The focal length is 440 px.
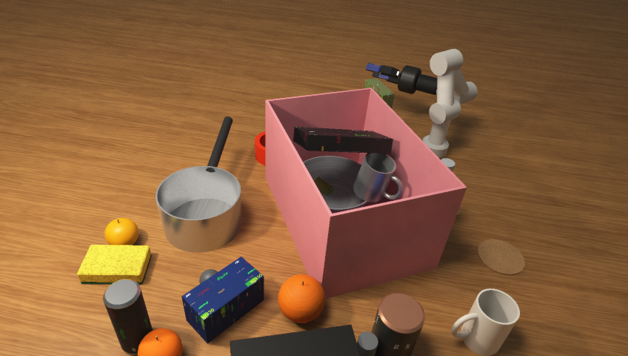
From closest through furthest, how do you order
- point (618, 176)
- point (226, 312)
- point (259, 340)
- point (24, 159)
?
point (259, 340), point (226, 312), point (24, 159), point (618, 176)

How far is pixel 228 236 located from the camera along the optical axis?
90.8cm

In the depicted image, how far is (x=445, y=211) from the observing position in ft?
2.597

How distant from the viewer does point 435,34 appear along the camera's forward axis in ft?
6.456

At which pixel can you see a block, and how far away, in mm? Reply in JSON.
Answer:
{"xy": [323, 186], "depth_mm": 1037}

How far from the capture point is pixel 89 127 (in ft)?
3.984

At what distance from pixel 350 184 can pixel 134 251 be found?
1.669ft

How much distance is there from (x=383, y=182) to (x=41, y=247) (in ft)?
2.321

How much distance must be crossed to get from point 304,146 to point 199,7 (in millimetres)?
1437

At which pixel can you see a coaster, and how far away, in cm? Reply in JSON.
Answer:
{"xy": [500, 257], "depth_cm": 93.7}

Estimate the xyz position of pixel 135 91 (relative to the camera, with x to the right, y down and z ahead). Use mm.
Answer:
(-564, -273, 1387)

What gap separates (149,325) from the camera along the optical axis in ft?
2.349

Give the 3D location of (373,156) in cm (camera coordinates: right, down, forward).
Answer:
(13.0, -4.8, 95.7)

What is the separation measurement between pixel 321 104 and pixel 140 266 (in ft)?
1.696

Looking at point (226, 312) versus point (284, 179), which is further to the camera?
point (284, 179)

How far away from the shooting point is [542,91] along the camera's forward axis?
5.216 ft

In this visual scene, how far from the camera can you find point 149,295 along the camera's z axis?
2.655ft

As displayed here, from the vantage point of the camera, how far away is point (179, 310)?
78.9cm

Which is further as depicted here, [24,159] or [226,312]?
[24,159]

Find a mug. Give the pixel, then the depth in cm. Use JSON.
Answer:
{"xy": [376, 181], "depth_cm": 91.8}
